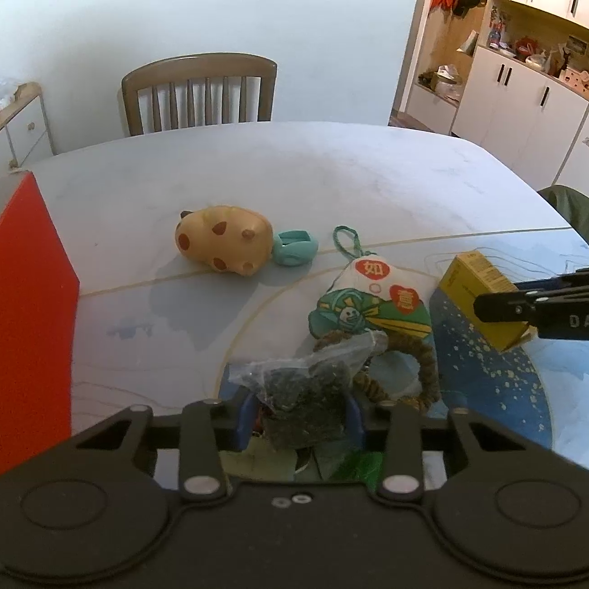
If this photo were flipped left-to-right, would the spotted toy be to the left or right of the cloth pouch? Return JSON.
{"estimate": "right"}
Is the right half of the image free of the part of the red box at (16, 326)? Return JSON.
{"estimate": "yes"}
If this photo were mirrored by mistake, on which side of the cloth pouch would the spotted toy appear, left or right? Return JSON.
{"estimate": "right"}
